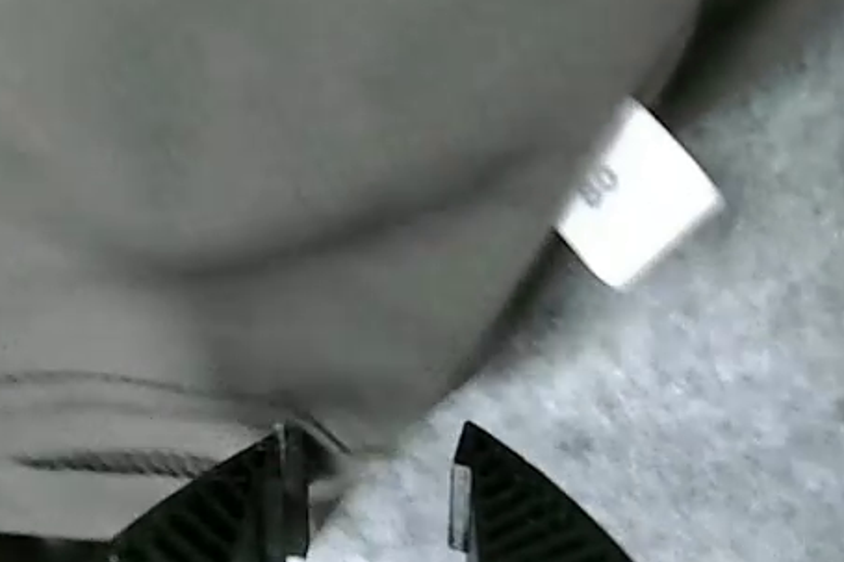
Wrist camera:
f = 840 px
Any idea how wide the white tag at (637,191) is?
2.1 cm
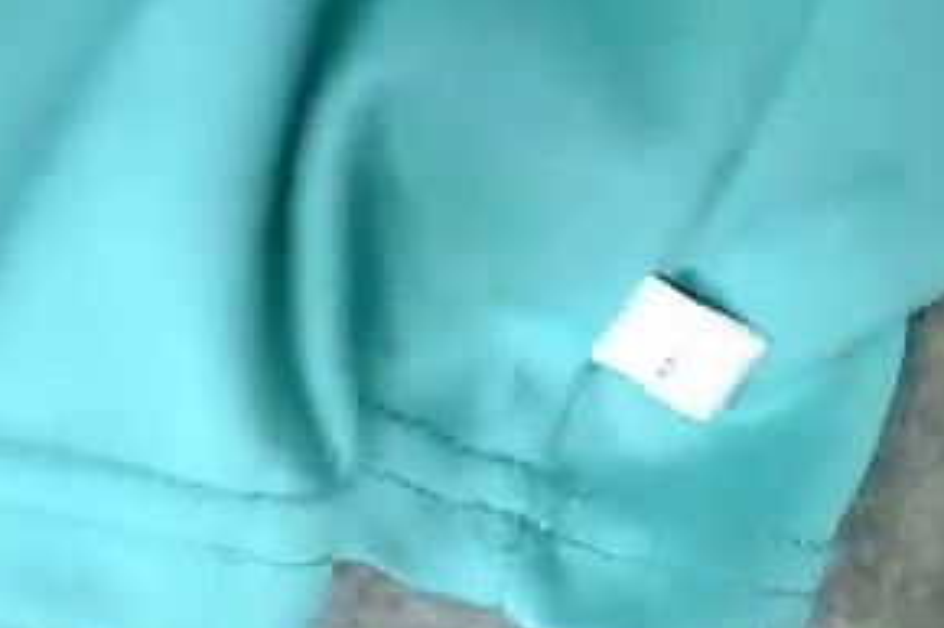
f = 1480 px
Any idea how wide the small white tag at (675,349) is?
1.6 cm
